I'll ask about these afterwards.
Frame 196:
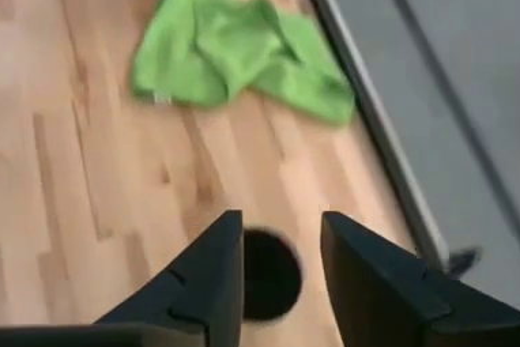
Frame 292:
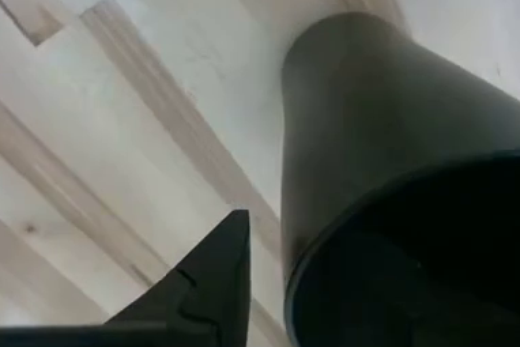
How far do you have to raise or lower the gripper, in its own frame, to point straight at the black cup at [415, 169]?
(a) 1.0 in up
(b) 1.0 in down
(a)

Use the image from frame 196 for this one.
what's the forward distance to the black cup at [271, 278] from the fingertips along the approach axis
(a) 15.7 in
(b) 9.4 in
(b)

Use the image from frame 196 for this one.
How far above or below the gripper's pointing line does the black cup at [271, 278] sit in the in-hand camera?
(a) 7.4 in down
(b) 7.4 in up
(a)

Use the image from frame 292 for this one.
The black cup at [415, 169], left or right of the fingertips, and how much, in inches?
0.8 in to the right.

